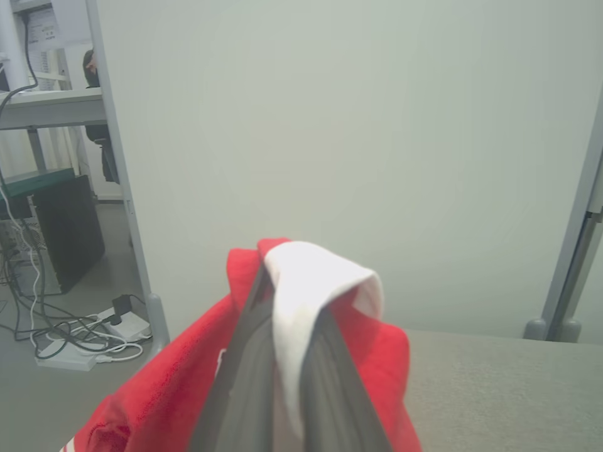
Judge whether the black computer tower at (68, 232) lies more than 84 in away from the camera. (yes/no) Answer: No
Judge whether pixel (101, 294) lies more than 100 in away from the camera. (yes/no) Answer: No
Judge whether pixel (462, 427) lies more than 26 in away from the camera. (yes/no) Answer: No
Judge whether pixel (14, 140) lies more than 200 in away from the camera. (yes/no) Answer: No
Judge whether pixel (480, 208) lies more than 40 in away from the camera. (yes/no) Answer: No
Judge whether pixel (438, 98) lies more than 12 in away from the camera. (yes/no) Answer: Yes
